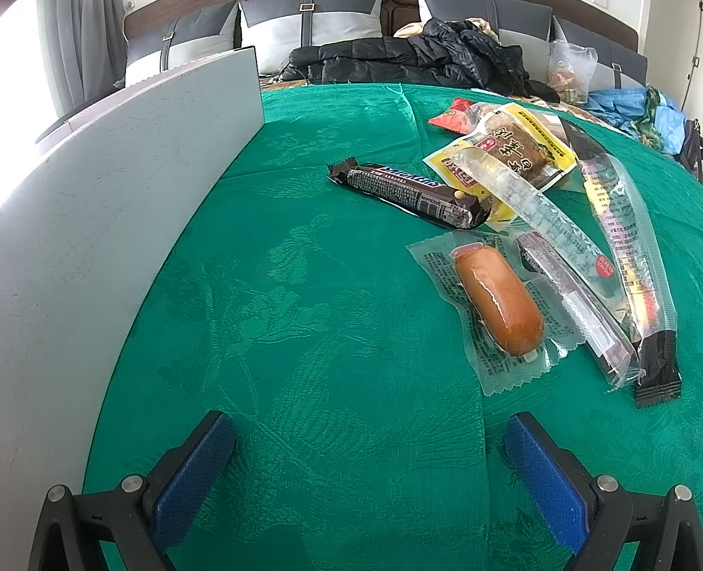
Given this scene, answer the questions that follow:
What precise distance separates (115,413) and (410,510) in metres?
0.129

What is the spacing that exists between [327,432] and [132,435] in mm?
85

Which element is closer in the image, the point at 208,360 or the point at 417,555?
the point at 417,555

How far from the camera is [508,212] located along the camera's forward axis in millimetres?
179

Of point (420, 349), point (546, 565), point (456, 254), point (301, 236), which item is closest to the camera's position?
point (546, 565)

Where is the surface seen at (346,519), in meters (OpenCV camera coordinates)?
(-0.002, 0.073, 0.081)

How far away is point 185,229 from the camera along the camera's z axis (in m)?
0.190

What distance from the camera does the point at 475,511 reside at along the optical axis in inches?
3.13

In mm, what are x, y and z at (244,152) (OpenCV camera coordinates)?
(-99, -126, 269)

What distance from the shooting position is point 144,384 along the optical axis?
0.116 m

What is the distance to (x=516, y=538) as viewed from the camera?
2.76 inches

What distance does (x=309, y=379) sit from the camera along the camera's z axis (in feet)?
0.385

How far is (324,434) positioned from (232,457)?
3.5 centimetres

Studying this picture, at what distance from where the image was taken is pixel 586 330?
0.114 metres

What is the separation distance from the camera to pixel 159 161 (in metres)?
0.153

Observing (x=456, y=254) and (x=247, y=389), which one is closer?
(x=247, y=389)

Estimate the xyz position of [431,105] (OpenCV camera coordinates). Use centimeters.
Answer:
(9.8, -23.5, 35.6)

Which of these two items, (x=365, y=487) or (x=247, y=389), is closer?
(x=365, y=487)

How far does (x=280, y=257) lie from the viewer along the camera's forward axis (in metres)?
0.164

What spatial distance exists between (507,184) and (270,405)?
16.4 cm

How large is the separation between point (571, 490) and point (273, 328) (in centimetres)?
12.4

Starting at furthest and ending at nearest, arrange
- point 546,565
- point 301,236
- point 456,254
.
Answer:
point 301,236 > point 456,254 > point 546,565

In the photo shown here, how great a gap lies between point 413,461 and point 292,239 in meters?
0.128
